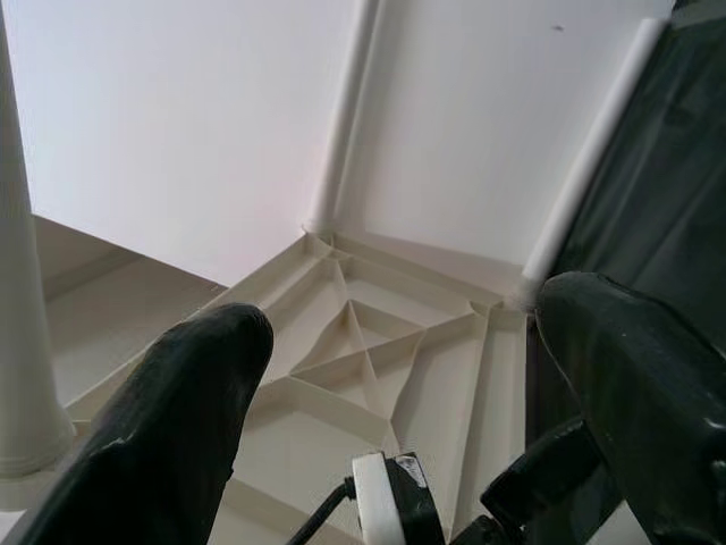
Report the depth value at the spot at pixel (x=570, y=379).
89mm.
Estimate depth: the spot at pixel (x=545, y=103).
606mm.
Could you estimate how much farther the spot at pixel (x=280, y=251) is from the camera than the spot at pixel (x=627, y=151)?
229mm.
I'd like to know the distance between the spot at pixel (x=570, y=379) and the spot at pixel (x=280, y=251).
742mm.
How far does the spot at pixel (x=60, y=75) lie from the point of view of this shot?
836mm.
the spot at pixel (x=343, y=18) further than 360mm from cam
Yes.
Camera-to-spot at pixel (x=246, y=327) range?
92mm.
The spot at pixel (x=60, y=75) and the spot at pixel (x=627, y=151): distance?
950mm.
